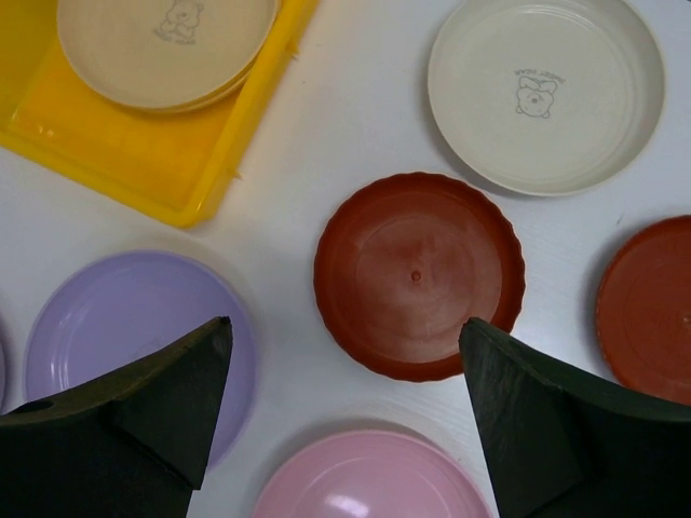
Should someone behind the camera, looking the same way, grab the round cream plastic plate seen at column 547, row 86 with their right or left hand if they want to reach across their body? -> left
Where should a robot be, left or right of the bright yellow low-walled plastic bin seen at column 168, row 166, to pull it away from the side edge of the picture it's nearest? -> right
